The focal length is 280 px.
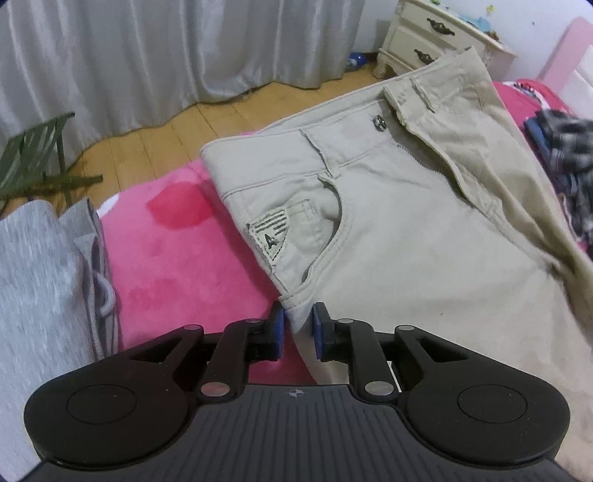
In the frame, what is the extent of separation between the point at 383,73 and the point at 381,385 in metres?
1.54

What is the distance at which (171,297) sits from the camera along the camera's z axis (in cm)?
15.4

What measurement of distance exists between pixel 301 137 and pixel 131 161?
85.5 cm

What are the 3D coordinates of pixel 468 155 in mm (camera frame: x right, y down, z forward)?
(164, -82, 218)

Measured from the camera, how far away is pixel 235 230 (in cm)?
17.8

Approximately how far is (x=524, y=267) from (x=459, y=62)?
0.803 ft

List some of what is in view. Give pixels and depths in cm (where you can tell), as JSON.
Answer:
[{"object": "pink bedspread", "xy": [178, 260], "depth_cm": 16.5}, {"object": "grey garment", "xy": [37, 282]}, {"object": "sewn label", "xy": [270, 234], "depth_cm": 16.4}, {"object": "cream nightstand", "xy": [434, 41], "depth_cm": 86.9}, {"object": "green folding stool", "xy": [33, 163]}]

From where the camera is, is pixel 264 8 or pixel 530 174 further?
pixel 264 8

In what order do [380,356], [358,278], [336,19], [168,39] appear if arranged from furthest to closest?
[336,19] → [168,39] → [358,278] → [380,356]

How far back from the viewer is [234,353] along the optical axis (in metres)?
0.08

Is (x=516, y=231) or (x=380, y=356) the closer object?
(x=380, y=356)

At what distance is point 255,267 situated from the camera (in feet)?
0.56

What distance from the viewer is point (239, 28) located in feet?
2.54

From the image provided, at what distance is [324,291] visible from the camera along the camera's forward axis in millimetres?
153

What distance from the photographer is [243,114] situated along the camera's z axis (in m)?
0.96

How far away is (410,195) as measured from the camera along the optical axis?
20.1 cm

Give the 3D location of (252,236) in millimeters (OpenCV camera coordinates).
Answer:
(-24, -4, 159)

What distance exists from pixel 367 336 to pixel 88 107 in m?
1.10
